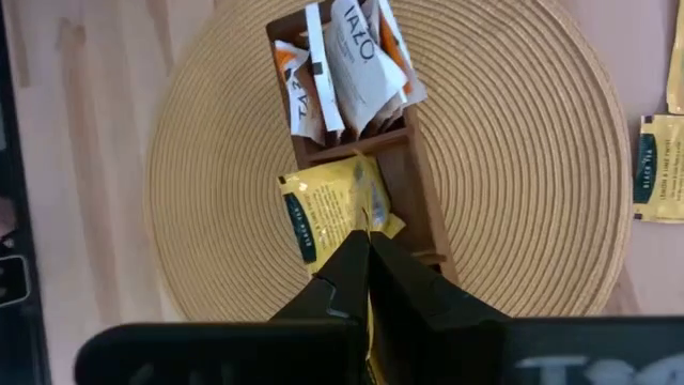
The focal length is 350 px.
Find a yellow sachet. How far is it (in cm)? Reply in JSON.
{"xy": [658, 181], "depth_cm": 21.1}
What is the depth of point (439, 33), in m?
0.241
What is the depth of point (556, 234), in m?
0.225
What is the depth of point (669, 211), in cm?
21.1
